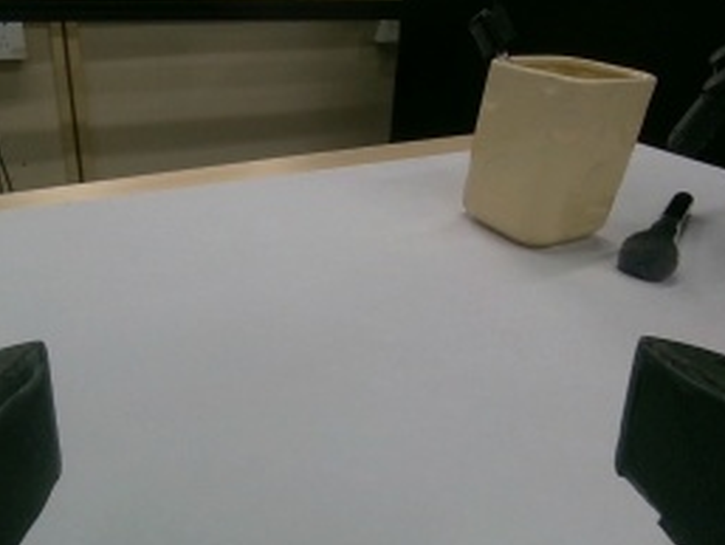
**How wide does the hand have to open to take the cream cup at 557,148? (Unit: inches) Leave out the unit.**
3.9

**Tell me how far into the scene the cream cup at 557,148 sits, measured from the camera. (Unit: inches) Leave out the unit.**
14.6

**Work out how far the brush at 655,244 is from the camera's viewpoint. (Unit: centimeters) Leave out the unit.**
37.7

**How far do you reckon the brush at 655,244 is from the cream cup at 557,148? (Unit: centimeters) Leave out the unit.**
8.6

